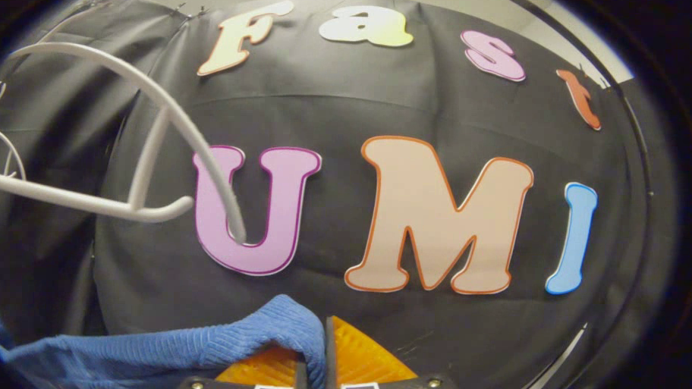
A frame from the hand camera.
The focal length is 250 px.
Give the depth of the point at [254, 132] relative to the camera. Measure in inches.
18.0 in

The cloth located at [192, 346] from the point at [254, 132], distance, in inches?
18.0 in

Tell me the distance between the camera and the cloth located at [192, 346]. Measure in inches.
3.1 in

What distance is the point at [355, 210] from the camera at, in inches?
16.3 in

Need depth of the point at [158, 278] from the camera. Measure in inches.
15.3 in

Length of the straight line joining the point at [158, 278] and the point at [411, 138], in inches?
24.3 in

